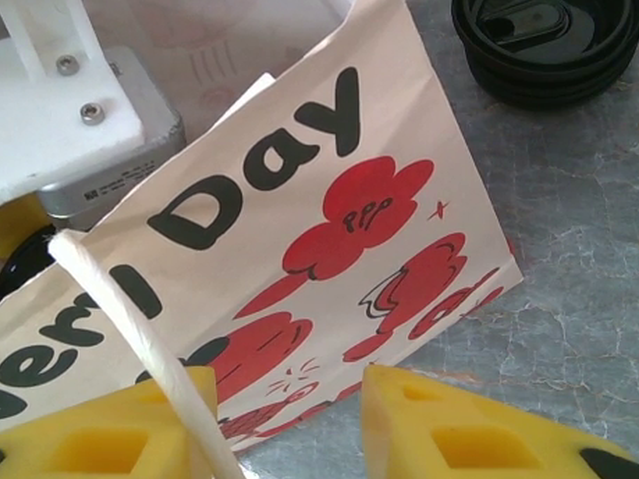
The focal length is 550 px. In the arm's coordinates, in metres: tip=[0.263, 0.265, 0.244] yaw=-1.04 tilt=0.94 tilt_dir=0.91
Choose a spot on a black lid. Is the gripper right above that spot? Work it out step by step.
Black lid: pixel (549, 4)
Spot straight below the gripper: (289, 389)
Error right in the picture ≈ 0.067 m
Error up in the picture ≈ 0.197 m
Picture right, in the arm's axes = (cos(yaw), sin(yaw)) = (cos(-1.04), sin(-1.04)) = (0.506, -0.862)
Picture up, in the arm's axes = (-sin(yaw), cos(yaw)) = (0.862, 0.506)
Move = error right · picture right + error up · picture up = 0.067 · (0.506, -0.862) + 0.197 · (0.862, 0.506) = (0.204, 0.042) m
New position = tip + move = (0.263, 0.265) + (0.204, 0.042) = (0.467, 0.307) m
Distance to move = √(0.204² + 0.042²) = 0.208 m
Lined up (within 0.02 m)? 0.208 ≥ 0.02, so no
